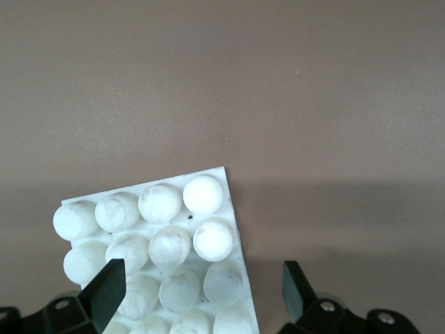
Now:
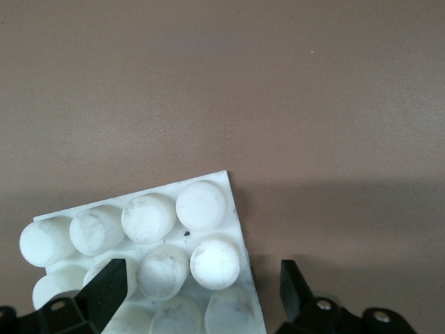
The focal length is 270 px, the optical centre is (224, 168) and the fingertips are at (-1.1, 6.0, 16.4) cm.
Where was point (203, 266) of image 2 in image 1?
[203, 242]
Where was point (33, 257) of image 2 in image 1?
[65, 232]
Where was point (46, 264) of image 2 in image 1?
[76, 238]
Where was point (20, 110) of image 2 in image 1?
[49, 110]
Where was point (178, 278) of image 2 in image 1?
[183, 251]
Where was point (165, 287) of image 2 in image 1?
[172, 258]
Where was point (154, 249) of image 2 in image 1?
[164, 228]
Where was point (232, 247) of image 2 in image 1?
[227, 228]
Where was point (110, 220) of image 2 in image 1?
[129, 204]
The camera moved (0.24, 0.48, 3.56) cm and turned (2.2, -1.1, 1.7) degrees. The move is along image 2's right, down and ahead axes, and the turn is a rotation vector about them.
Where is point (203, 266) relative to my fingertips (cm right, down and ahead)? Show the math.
In image 1: (203, 242)
Lens distortion: small
With the camera's turn undone = (203, 242) rotated by (-2.2, 1.1, -1.7) degrees = (210, 254)
Shift in y = 254 - 266 = -12 px
Pixels from centre = 254 - 168 = 86 px
Depth = (focal length · move down - pixels from centre · move ahead) / shift = (270 · 0.48 - 86 · 3.56) / (-12) = (129.6 - 306.16) / (-12) = -176.56 / (-12) = 14.7 cm
Right of the camera = (x - centre x) · depth / focal length = (203 - 224) · 14.7 / 270 = -1.1 cm
Down from the camera = (y - centre y) · depth / focal length = (266 - 168) · 14.7 / 270 = 5.3 cm
From the fingertips = (right, down, depth) - fingertips = (-1.1, 5.3, 14.7) - (-1.1, 6.0, 16.4) = (0.0, -0.7, -1.7) cm
If I closed now, would that point be between the fingertips? yes
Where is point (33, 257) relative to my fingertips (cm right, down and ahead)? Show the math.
In image 1: (65, 232)
Lens distortion: small
With the camera's turn undone = (65, 232) rotated by (-2.2, 1.1, -1.7) degrees = (72, 247)
Shift in x = 72 - 33 = 39 px
Pixels from centre = 72 - 224 = -152 px
Depth = (focal length · move right - pixels from centre · move ahead) / shift = (270 · 0.24 - (-152) · 3.56) / 39 = (64.8 - (-541.12)) / 39 = 605.92 / 39 = 15.5 cm
Right of the camera ≈ -11.1 cm
Down from the camera ≈ 5.2 cm
From the fingertips = (right, down, depth) - fingertips = (-11.1, 5.2, 15.5) - (-1.1, 6.0, 16.4) = (-10.0, -0.8, -0.9) cm
If I closed now, would that point be between the fingertips? no
